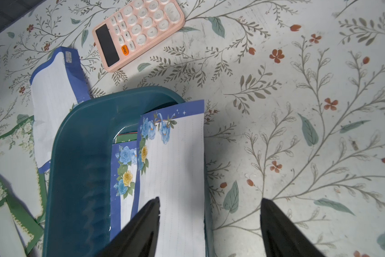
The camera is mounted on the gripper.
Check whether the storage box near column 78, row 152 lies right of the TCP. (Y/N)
N
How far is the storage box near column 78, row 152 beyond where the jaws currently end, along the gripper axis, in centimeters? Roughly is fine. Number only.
8
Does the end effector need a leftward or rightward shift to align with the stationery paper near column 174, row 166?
left
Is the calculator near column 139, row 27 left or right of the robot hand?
left
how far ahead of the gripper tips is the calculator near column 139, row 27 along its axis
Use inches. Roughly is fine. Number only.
8
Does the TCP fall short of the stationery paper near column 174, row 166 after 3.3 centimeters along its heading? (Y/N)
Y
